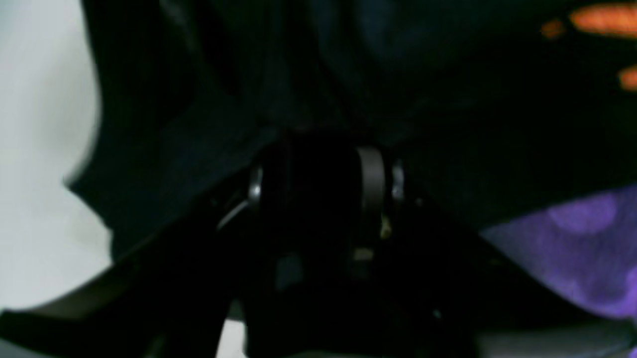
Need depth of point 58,72 from the camera. Round it. Answer: approx. 0.19 meters
Please report the distance between the lens and point 32,45. Round it. Answer: approx. 0.18 meters
